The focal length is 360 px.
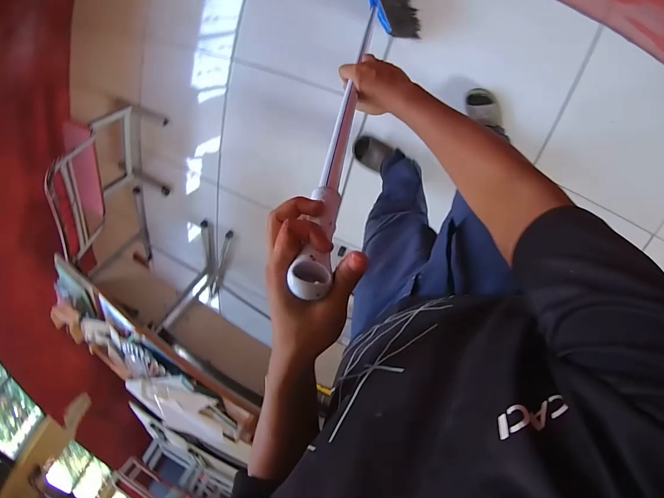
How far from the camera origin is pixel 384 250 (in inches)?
28.40

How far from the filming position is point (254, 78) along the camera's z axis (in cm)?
126.4

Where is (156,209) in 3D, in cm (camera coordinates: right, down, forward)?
(-104.4, -20.2, 193.5)

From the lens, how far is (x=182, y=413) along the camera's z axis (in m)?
1.356

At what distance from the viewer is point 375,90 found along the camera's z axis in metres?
0.444

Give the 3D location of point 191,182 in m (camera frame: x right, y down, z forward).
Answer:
(-1.686, -0.730, 3.990)

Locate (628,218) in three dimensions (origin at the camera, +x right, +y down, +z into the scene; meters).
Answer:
(1.039, -0.091, 0.962)

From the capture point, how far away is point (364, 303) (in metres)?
0.636

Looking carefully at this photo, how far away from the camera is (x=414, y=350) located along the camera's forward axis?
30.1 centimetres

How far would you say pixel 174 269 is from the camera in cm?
209.7

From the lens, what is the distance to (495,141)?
31.2cm

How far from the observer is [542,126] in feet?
3.140

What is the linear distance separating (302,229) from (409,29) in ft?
3.228

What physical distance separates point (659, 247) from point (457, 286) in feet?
3.867
